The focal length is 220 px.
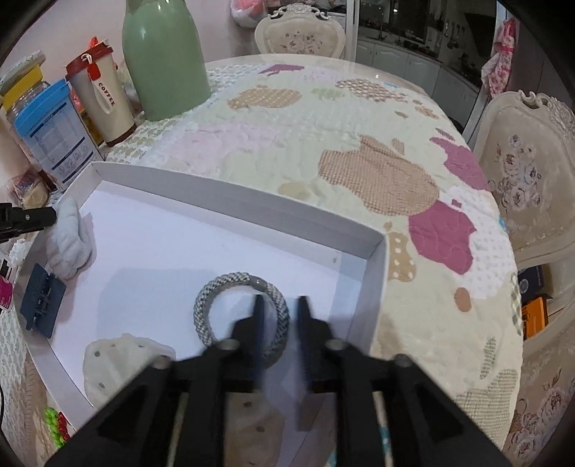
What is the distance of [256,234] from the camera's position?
16.1cm

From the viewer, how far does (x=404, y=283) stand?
0.14 meters

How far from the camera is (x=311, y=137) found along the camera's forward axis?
226mm

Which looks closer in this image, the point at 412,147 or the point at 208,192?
the point at 208,192

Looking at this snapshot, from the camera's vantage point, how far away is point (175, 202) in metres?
0.18

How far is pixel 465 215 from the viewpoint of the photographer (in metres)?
0.16

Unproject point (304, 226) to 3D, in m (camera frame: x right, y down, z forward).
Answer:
(0.018, -0.013, 0.146)

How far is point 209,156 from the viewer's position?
0.713 ft

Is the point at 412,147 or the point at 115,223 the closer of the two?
the point at 115,223

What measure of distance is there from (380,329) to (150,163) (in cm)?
29.1

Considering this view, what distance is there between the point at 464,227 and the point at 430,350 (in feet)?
0.42

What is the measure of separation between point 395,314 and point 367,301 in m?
0.03

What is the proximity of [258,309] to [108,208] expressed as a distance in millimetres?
211

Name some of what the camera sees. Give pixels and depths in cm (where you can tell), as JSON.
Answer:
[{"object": "cream fluffy hair tie", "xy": [122, 363]}, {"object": "dark blue hair clip", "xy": [43, 302]}, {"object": "shallow white tray", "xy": [223, 194], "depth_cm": 15.5}, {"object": "grey braided bracelet", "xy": [241, 316]}]

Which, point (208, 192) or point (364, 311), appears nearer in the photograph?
point (364, 311)

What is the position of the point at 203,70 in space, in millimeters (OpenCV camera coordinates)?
(-128, -306, 277)

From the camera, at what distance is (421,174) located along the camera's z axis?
0.19m

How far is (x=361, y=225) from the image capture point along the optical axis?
0.408 feet
